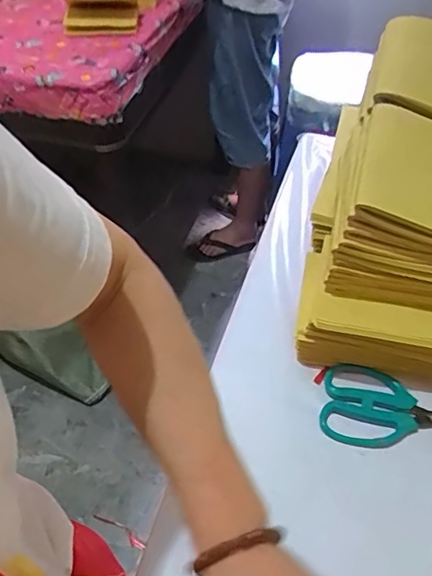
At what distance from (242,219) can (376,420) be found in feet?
5.561

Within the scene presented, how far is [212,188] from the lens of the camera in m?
2.160

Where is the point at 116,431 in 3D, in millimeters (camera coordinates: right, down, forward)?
(-287, 418, 1454)

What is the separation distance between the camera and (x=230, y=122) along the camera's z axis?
1.701 m

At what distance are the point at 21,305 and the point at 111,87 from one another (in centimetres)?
100.7

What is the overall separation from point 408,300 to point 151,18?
1.143 m

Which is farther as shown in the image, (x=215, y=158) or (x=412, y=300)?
(x=215, y=158)

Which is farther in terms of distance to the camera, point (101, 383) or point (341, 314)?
point (101, 383)

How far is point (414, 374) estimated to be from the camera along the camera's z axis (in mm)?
480

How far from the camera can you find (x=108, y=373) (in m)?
0.349

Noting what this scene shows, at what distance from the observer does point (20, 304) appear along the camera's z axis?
252 millimetres

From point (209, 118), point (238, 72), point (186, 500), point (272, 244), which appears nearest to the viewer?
point (186, 500)

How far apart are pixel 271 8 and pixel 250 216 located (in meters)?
0.807

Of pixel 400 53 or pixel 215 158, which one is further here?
pixel 215 158

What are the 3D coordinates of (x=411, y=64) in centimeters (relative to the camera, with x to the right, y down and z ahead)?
(24.4, -27.1, 69.7)

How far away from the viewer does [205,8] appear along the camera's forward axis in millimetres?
1419

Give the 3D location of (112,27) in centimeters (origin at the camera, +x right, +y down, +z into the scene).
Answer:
(-23.9, -58.6, 131.0)

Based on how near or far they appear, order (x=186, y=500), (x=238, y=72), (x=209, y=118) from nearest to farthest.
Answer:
(x=186, y=500)
(x=238, y=72)
(x=209, y=118)

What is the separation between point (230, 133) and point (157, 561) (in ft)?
5.068

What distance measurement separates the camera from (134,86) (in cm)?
122.7

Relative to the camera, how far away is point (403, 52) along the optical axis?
2.257 feet

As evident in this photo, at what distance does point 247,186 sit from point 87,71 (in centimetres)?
94.4

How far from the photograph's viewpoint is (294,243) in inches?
24.40
